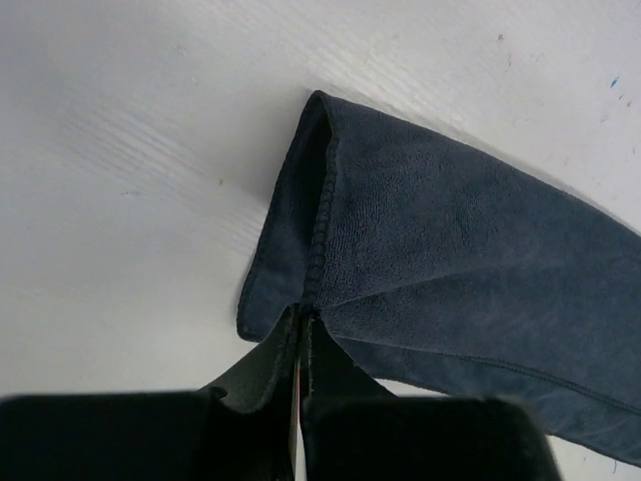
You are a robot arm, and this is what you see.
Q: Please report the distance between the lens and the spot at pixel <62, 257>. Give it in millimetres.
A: 197
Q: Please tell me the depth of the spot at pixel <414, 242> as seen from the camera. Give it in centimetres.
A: 20.0
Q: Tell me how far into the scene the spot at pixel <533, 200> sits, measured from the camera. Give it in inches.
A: 8.9
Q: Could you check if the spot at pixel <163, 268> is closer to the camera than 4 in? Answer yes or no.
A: No
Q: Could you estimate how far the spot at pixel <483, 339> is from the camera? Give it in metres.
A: 0.255
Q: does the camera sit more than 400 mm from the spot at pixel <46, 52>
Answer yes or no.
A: No
